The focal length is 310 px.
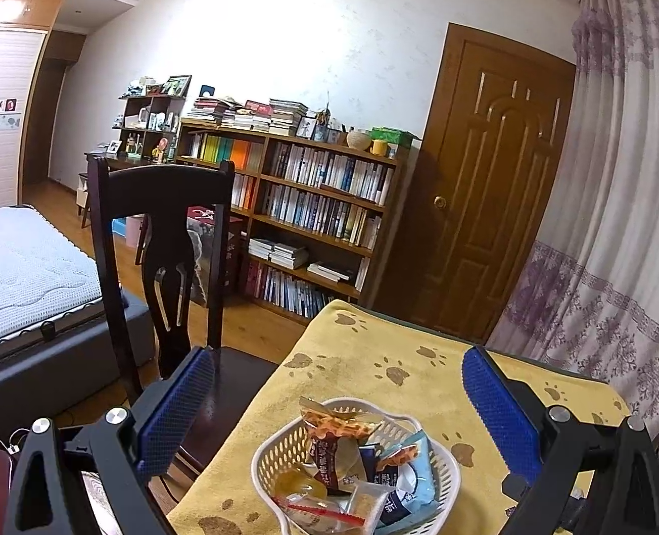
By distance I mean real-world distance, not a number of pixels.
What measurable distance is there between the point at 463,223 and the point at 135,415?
186.5 cm

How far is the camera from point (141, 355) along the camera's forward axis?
117.2 centimetres

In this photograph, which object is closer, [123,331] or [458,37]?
[123,331]

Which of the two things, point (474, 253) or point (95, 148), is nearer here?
point (474, 253)

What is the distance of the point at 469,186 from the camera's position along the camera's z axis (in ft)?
5.379

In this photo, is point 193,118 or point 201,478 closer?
point 201,478

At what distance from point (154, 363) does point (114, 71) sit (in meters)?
3.557

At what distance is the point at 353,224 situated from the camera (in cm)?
175.1

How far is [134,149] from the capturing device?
2369 millimetres

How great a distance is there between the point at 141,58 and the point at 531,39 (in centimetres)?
357.6

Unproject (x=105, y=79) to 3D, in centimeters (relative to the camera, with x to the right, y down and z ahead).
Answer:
(-283.2, -233.9, 259.2)

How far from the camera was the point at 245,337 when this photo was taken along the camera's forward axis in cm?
170.8

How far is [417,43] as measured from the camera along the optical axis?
151.7 cm

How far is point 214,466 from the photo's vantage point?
247 mm

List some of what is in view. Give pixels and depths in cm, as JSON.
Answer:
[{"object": "red strip", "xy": [324, 513], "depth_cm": 17.2}, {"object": "dark wooden chair", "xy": [162, 215], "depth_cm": 60.6}, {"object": "brown-and-orange packet", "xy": [334, 437], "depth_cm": 23.9}, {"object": "white plastic basket", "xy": [445, 498], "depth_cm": 21.5}, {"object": "yellow terry cloth", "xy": [389, 336], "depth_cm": 57.1}]

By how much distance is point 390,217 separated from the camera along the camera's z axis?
5.811 ft

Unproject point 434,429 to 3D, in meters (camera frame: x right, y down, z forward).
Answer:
(0.146, 0.229, 0.379)

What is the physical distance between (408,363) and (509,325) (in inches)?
51.01
